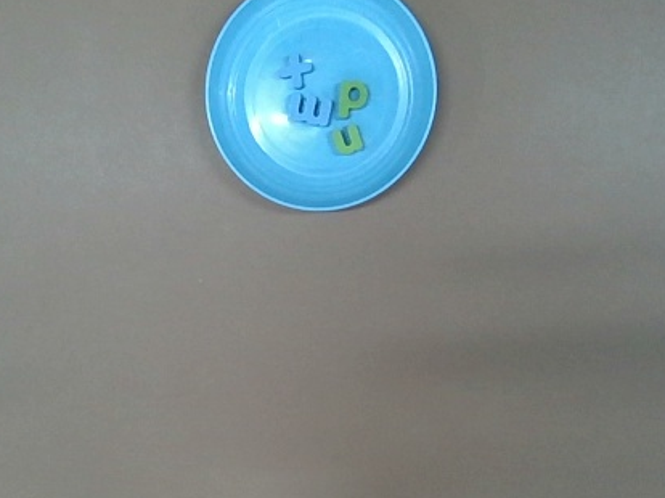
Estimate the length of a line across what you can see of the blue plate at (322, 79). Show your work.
Physical size: about 19.8 cm
Edge pixels: (206, 89), (436, 89)
Apparent size = 436 - 206 = 230 px
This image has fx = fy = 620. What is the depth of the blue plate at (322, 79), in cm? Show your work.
Depth = focal length * physical size / apparent size = 620 * 19.8 / 230 = 53.4 cm
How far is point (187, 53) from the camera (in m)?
0.558
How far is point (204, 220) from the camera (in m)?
0.585
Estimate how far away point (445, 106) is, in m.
0.552
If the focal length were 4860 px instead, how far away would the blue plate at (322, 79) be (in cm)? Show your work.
Depth = focal length * physical size / apparent size = 4860 * 19.8 / 230 = 418.4 cm
